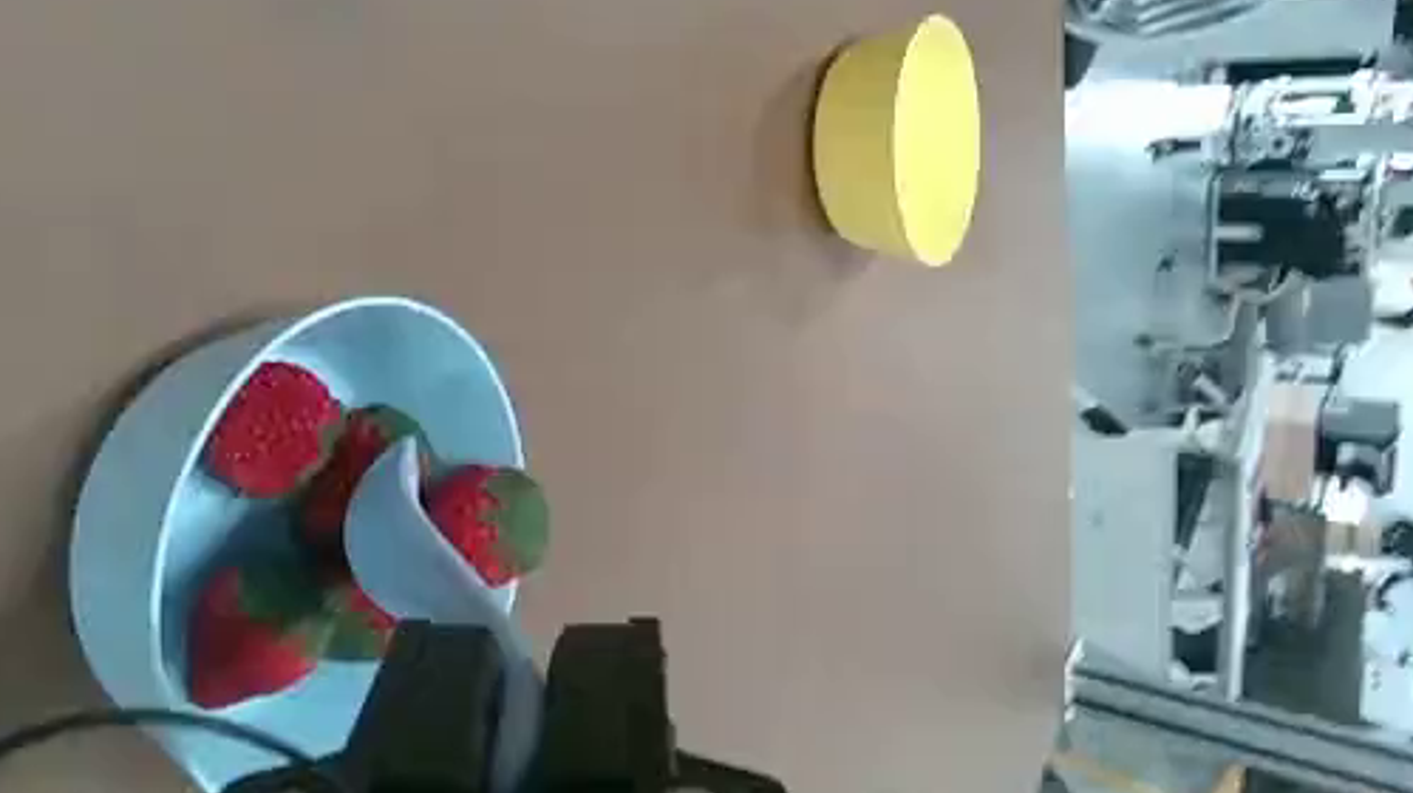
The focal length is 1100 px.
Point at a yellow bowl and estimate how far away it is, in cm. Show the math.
Pixel: (876, 174)
Edge pixels: (896, 38), (896, 253)
Apparent size = 253 − 38 = 215 px
Physical size ≈ 9.8 cm
Distance = focal length × physical size ÷ apparent size = 1100 × 9.8 ÷ 215 = 50.1 cm
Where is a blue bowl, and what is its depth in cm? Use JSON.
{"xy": [151, 516], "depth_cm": 21.2}
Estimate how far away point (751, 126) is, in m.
0.473
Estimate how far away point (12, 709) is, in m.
0.235
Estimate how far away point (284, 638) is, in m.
0.254
